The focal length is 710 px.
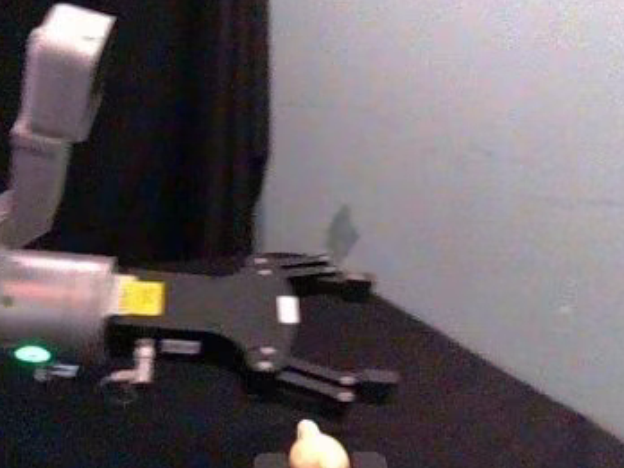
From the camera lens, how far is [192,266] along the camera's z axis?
85.5 centimetres

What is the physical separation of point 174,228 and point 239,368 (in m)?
0.723

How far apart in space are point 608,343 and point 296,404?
11.93 inches

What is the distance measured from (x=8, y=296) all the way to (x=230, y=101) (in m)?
0.687

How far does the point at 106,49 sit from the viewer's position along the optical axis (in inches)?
11.20

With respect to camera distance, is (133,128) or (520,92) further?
(133,128)

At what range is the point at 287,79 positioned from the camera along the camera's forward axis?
0.947m

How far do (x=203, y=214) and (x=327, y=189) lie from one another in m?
0.224

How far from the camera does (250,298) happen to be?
378 millimetres

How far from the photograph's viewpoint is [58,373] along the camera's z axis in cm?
37.8

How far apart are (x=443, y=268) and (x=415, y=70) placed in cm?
20.0

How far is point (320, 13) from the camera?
860mm

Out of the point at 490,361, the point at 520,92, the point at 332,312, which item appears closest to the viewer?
the point at 520,92

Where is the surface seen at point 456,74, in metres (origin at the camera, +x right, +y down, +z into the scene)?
(0.133, -0.148, 0.664)

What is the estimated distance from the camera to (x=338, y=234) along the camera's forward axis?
0.871 m

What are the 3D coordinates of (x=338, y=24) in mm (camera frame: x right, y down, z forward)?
(30, -245, 831)

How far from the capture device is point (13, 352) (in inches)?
13.59

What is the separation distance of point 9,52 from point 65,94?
0.701 meters

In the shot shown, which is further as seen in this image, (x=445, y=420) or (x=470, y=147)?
(x=470, y=147)

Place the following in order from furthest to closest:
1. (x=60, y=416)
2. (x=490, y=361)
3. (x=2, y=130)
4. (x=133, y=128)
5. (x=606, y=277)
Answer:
1. (x=133, y=128)
2. (x=2, y=130)
3. (x=490, y=361)
4. (x=606, y=277)
5. (x=60, y=416)

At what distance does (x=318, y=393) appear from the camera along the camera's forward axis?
0.341m

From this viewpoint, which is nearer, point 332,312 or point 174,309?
point 174,309

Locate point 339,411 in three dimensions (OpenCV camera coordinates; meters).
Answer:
(0.013, 0.087, 0.345)
